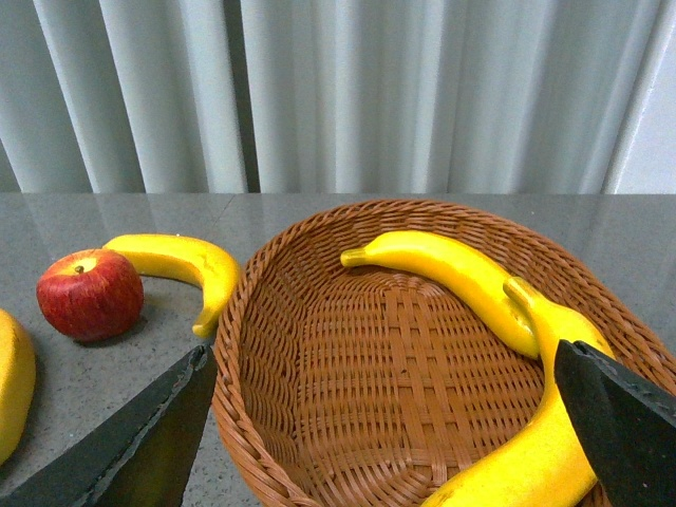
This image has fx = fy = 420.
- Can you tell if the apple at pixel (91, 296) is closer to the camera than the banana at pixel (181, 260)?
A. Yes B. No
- A.
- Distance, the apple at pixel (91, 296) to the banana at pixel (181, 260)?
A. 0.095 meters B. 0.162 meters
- A.
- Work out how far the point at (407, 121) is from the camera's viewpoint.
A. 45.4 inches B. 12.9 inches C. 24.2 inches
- C.
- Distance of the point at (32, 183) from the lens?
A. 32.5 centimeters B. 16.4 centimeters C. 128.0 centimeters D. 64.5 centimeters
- D.
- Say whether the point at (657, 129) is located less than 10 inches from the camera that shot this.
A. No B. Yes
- A.
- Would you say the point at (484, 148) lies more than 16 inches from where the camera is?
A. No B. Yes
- B.
